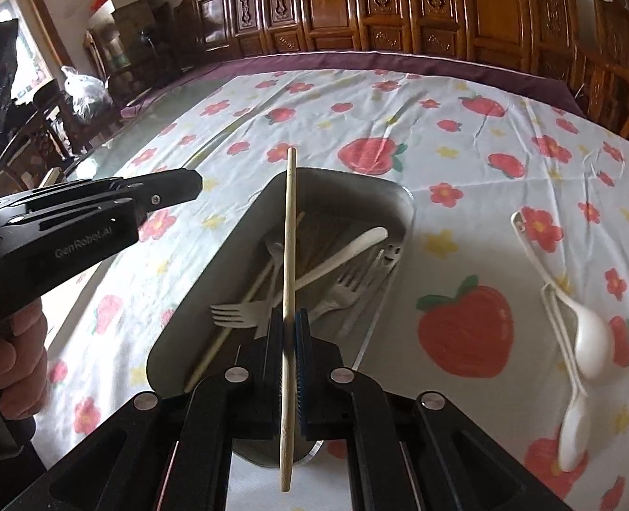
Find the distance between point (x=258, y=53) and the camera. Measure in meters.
Its depth is about 1.198 m.
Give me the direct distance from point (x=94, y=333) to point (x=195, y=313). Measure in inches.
Around 6.3 in, point to point.
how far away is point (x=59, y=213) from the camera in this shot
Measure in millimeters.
It's roughly 78 mm from the lens.
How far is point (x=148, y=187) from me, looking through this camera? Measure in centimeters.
Somewhere near 12.6 cm.
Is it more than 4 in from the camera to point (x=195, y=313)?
yes
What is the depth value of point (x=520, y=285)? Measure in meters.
0.197 m from the camera.
